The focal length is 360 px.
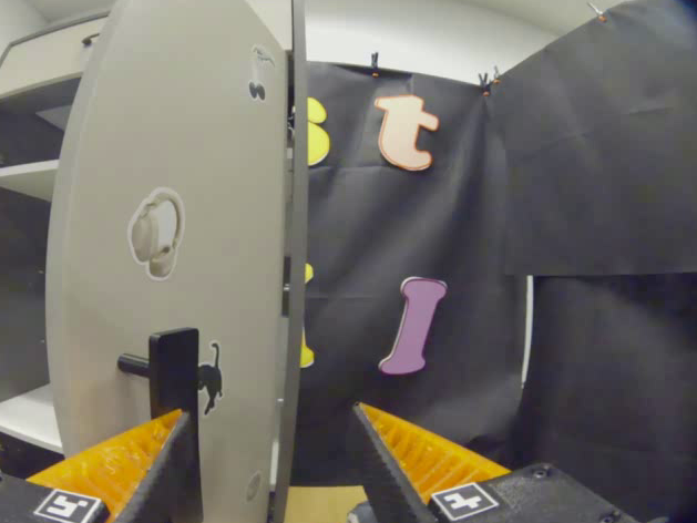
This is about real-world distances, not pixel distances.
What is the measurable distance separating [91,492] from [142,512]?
17 mm

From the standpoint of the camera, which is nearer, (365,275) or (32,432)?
(32,432)

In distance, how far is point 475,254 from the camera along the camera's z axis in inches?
38.07

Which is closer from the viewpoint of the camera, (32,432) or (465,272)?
(32,432)

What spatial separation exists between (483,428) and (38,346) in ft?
4.036

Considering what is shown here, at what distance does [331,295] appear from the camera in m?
0.898

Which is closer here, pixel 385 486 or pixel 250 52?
pixel 385 486

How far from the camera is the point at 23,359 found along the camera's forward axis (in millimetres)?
426

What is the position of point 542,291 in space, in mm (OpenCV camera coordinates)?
(516, 82, 821)

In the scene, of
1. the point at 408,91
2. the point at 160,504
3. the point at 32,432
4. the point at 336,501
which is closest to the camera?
the point at 160,504

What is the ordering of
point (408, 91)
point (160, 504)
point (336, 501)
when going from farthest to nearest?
point (408, 91)
point (336, 501)
point (160, 504)

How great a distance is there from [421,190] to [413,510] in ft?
3.081

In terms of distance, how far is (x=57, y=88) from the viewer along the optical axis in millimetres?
324

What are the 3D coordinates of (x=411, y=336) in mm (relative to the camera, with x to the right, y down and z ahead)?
(181, 228, 940)

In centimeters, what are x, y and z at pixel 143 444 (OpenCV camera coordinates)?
(-7.2, 7.9, 9.8)

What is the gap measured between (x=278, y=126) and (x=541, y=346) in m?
0.842

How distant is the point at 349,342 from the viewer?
0.910 metres

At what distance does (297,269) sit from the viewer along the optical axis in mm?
358

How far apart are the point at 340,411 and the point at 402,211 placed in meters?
0.647

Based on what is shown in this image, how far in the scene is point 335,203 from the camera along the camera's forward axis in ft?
2.969

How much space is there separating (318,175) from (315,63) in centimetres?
42.6

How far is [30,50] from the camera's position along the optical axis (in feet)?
0.939

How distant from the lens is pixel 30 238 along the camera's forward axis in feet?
1.634
